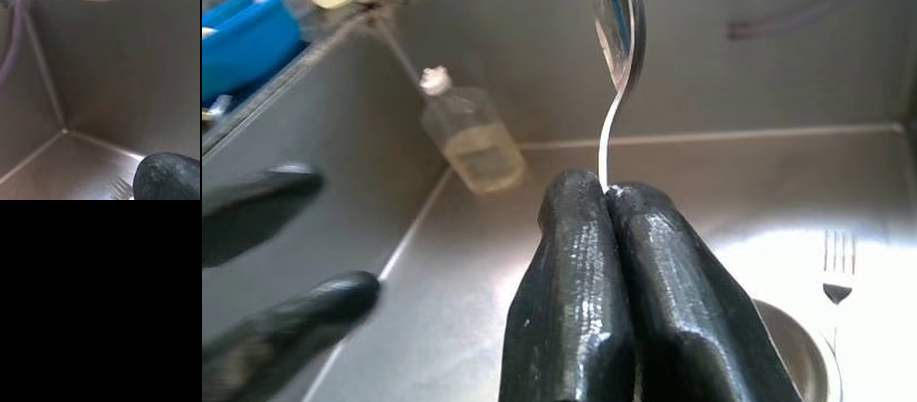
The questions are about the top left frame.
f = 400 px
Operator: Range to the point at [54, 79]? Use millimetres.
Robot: Around 519 millimetres.
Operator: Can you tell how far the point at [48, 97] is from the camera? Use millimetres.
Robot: Around 538 millimetres.
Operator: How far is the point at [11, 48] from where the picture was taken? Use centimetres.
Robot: Maybe 47.9 centimetres.
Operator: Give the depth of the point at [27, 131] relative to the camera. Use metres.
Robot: That's 0.529 metres.
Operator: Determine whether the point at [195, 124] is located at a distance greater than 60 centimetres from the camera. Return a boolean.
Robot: False
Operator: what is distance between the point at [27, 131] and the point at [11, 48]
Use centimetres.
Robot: Best guess: 11.9 centimetres.
